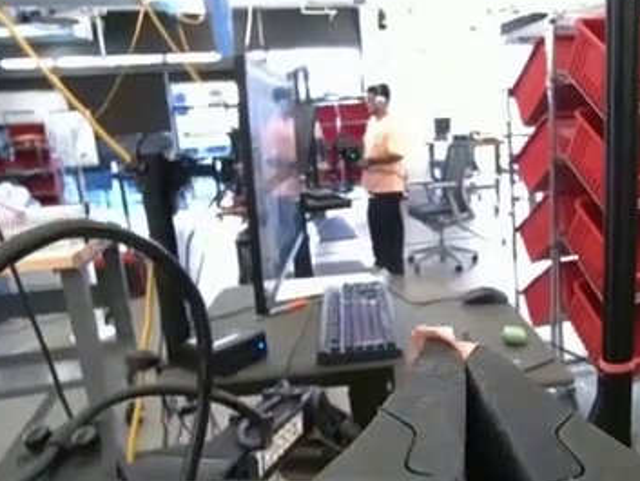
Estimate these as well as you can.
Q: Tell me the distance from the viewpoint to the spot at [292, 200].
1) 97.1 cm
2) 65.9 cm
3) 143.1 cm
4) 44.7 cm
A: 3
Q: Which is the more distant of the spot at [479, 329] and the spot at [503, 378]?
1) the spot at [503, 378]
2) the spot at [479, 329]
A: 2
Q: Could you estimate how far the spot at [356, 356] is from the camera?
1) 208.8 cm
2) 106.1 cm
A: 2
Q: Give me the depth of the spot at [608, 109].
1) 68.2 cm
2) 140.0 cm
3) 97.7 cm
4) 200.6 cm
A: 1
